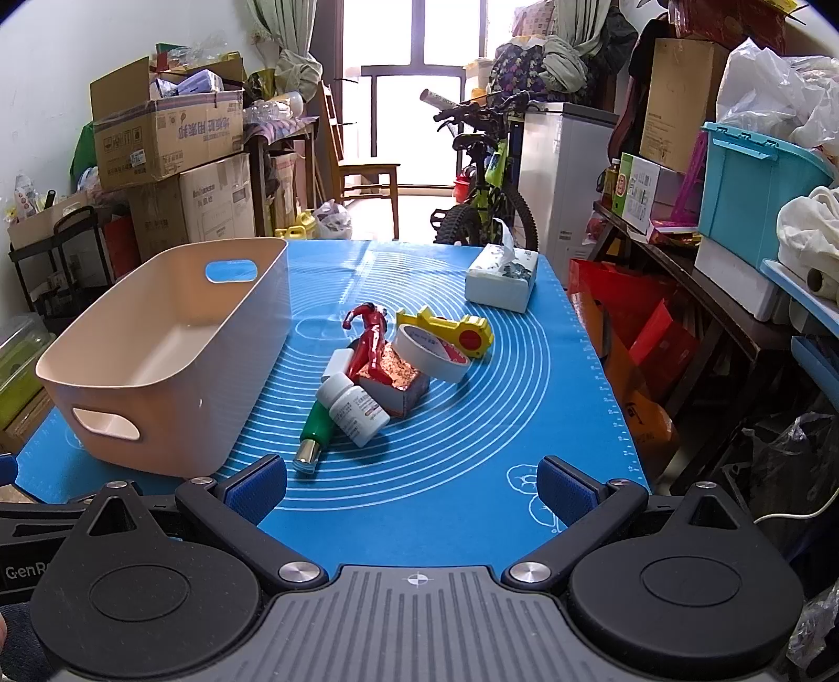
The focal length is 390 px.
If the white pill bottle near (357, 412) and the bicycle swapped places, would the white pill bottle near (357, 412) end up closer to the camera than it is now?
No
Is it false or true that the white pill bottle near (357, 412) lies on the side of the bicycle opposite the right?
True
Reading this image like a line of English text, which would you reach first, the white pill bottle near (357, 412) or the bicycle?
The white pill bottle
